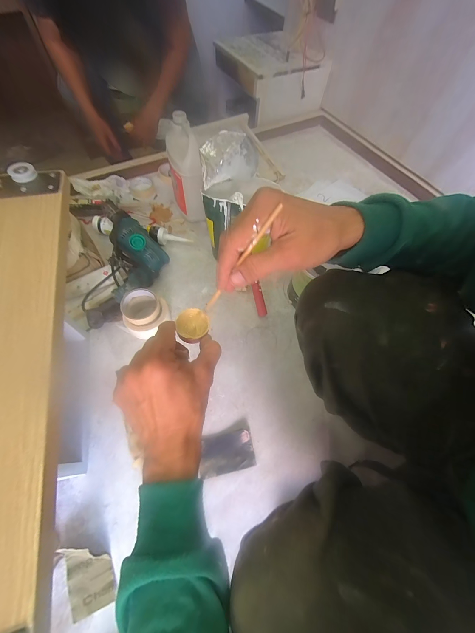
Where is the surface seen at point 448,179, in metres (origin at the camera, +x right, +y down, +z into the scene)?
(0.730, -0.476, 0.860)

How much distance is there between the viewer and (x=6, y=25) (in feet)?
3.780

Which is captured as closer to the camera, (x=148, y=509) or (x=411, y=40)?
(x=148, y=509)

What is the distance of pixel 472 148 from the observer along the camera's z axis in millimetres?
810

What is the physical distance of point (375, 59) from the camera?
39.71 inches

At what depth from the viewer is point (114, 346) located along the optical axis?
605 millimetres

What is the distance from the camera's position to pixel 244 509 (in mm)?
476

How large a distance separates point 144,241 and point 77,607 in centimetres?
72.0

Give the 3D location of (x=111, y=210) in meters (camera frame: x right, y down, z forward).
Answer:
(-0.354, -0.297, 0.698)

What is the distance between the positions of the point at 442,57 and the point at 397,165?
0.298 m

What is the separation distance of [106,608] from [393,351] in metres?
0.600

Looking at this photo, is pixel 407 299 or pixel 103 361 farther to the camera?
pixel 103 361

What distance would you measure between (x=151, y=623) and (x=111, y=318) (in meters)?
0.578

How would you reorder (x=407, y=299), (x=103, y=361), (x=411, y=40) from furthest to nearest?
(x=411, y=40), (x=103, y=361), (x=407, y=299)

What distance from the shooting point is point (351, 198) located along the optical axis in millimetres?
937

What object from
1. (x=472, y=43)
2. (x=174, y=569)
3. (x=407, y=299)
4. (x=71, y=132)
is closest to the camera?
(x=174, y=569)

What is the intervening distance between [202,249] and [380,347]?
0.630m

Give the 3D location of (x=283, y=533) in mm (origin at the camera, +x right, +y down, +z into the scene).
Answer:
(33, 156, 178)

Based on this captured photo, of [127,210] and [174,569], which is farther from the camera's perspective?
[127,210]

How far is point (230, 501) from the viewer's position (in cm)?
48.1

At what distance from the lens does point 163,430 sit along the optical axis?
216mm

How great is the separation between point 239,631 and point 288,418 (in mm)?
412

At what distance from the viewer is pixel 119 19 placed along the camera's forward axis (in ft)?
3.054
